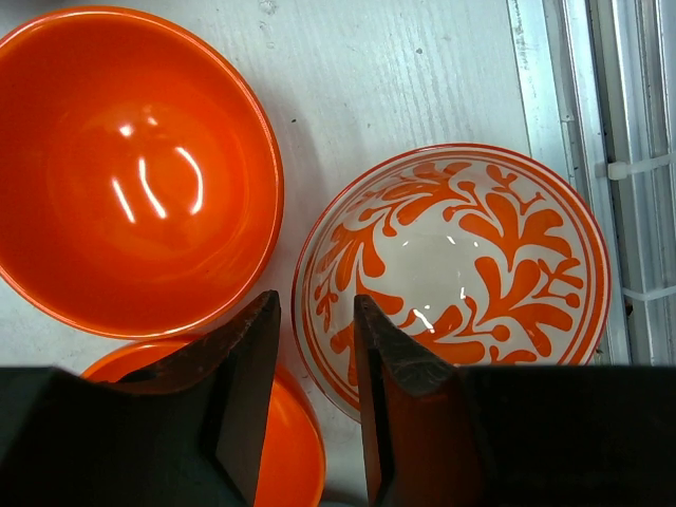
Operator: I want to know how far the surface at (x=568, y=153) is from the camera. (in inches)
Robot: 7.7in
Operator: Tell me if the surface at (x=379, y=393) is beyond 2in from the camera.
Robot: yes
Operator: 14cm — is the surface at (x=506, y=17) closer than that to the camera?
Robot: no
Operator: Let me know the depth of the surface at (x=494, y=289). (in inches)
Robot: 7.4in
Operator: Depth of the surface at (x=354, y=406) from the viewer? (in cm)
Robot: 16.1cm
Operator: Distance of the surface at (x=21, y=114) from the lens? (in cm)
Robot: 14.5cm
